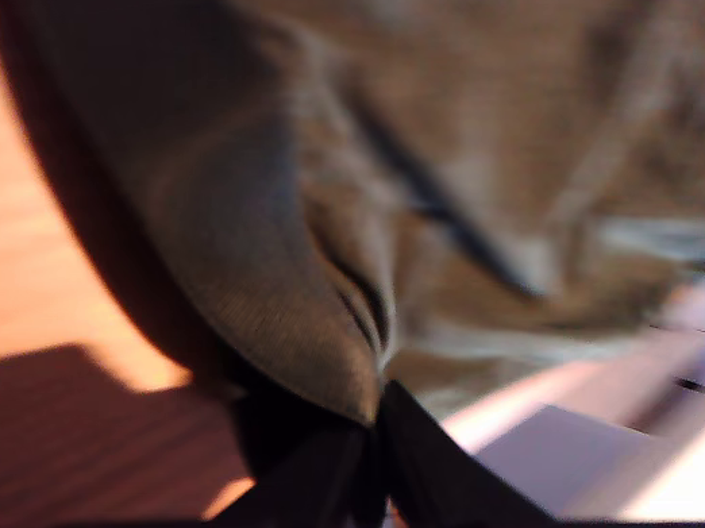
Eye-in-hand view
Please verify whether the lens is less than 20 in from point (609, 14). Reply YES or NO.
YES
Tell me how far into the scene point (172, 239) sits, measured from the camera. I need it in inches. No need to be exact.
5 in
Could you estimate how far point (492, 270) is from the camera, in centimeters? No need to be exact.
18 cm
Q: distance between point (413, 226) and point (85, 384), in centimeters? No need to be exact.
9 cm
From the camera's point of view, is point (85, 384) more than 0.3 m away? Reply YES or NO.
NO
